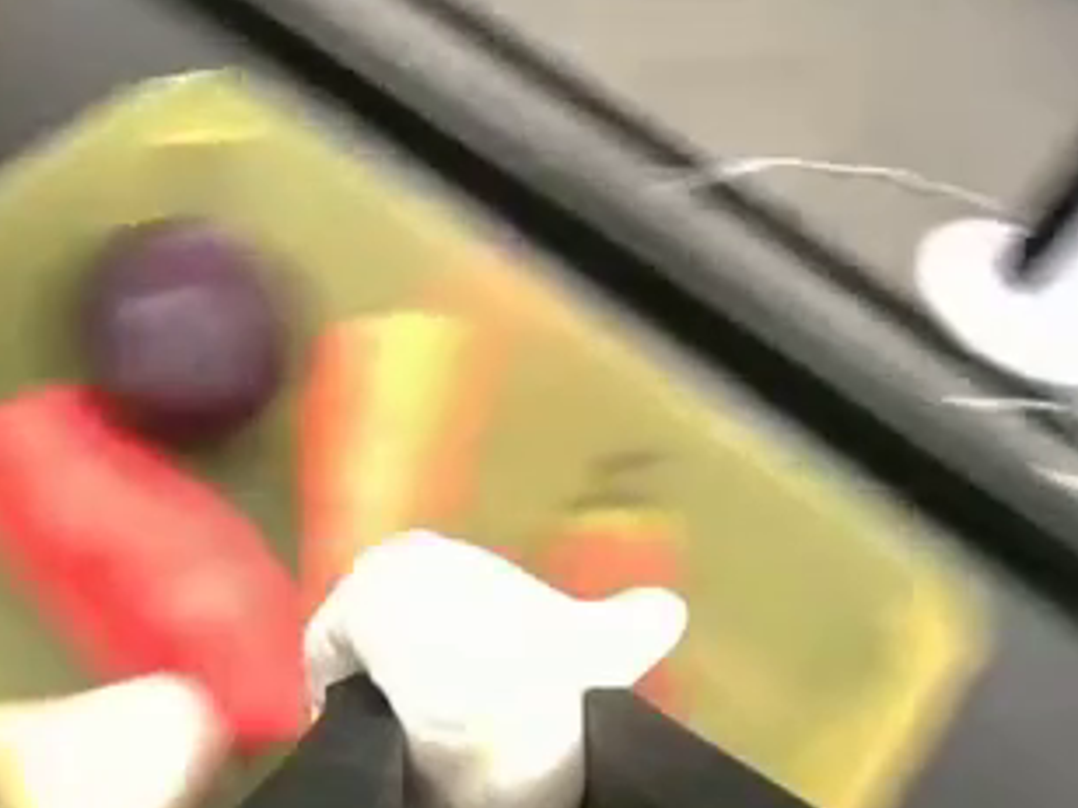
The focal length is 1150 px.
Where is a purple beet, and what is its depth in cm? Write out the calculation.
Pixel: (180, 327)
Edge pixels: (101, 248), (262, 409)
Size in the image = √((262 − 101)² + (409 − 248)²) = 228 px
Physical size ≈ 5.8 cm
Distance from the camera = focal length × physical size ÷ size in the image = 1150 × 5.8 ÷ 228 = 29.3 cm
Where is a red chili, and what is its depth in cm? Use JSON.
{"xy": [120, 529], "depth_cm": 28.1}
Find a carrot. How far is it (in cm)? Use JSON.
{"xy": [383, 421], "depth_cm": 30.3}
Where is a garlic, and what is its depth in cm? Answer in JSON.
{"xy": [481, 673], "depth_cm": 10.4}
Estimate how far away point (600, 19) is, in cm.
181.9
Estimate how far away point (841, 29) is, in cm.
190.8
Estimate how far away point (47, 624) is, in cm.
29.9
